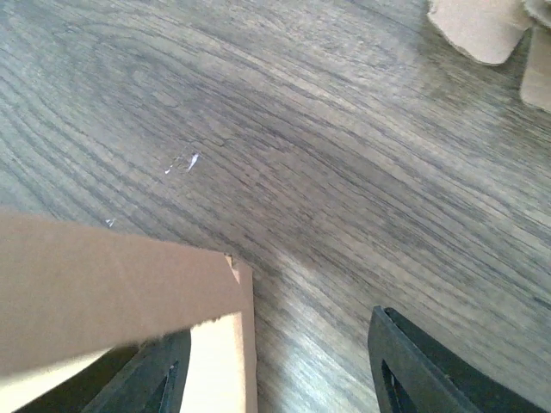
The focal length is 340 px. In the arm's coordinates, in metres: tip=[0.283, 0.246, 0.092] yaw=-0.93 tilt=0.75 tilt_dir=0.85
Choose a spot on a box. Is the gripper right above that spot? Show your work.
Box: pixel (485, 29)
Going straight down, the gripper lands at: (309, 318)
Offset right in the picture ≈ 0.098 m
Offset up in the picture ≈ 0.145 m
Picture right, in the arm's axes = (cos(yaw), sin(yaw)) = (cos(-0.93), sin(-0.93)) = (0.598, -0.802)
Picture up, in the arm's axes = (-sin(yaw), cos(yaw)) = (0.802, 0.598)
Move = offset right · picture right + offset up · picture up = 0.098 · (0.598, -0.802) + 0.145 · (0.802, 0.598) = (0.175, 0.008) m
Target = tip + move = (0.283, 0.246) + (0.175, 0.008) = (0.458, 0.254) m
Length of the move = √(0.175² + 0.008²) = 0.175 m
Lined up (within 0.02 m)? 0.175 ≥ 0.02, so no
